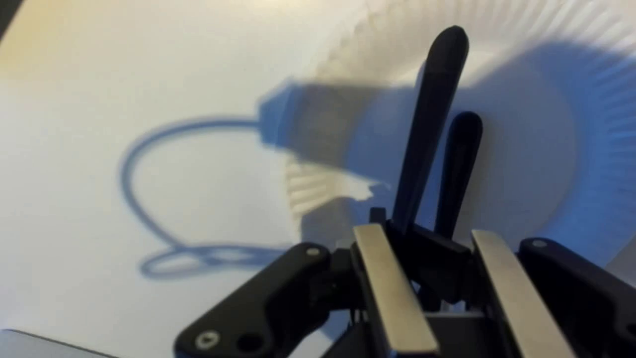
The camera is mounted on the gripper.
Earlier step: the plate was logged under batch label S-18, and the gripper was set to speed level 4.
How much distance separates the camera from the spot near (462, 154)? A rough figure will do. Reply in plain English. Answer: Maybe 8 inches.
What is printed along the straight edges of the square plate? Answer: The plate isn't square; it is round with a ridged rim.
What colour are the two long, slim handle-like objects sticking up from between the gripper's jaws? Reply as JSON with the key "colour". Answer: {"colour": "black"}
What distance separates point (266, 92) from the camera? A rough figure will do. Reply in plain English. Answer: The camera is 8 inches from point (266, 92).
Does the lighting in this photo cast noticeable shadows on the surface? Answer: Yes, the lighting casts clear bluish shadows across the surface.
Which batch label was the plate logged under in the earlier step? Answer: Batch label S-18
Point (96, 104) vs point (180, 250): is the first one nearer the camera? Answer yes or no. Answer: Yes.
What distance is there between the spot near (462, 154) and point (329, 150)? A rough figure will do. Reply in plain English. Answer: Somewhere around 3 inches.
